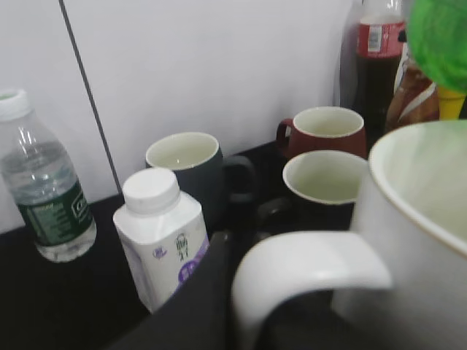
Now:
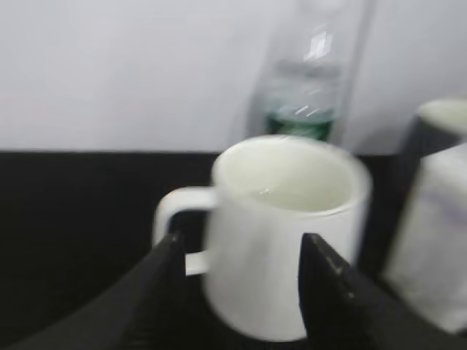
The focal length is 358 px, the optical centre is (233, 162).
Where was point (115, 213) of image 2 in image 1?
out of view
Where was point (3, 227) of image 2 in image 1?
out of view
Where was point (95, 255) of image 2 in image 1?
out of view
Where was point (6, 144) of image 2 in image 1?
out of view
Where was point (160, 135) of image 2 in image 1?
out of view
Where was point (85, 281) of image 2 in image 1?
out of view
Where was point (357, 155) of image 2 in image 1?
hidden
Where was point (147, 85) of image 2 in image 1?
out of view
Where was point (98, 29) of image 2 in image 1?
out of view
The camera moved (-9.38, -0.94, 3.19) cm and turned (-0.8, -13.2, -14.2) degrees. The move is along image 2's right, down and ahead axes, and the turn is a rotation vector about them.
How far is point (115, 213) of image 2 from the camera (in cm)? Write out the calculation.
Match in image 1: out of view, so can't triangulate
Depth by eye: about 38.2 cm
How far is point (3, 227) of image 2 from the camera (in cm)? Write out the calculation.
Match in image 1: out of view, so can't triangulate
Depth by eye: about 36.6 cm
